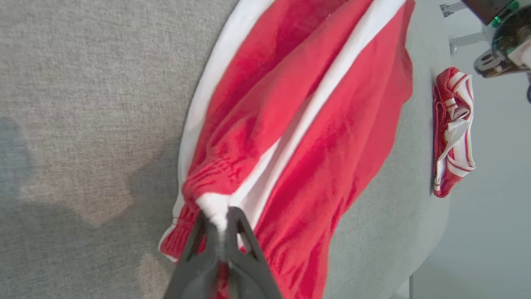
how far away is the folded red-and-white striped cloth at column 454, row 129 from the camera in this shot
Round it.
17 in
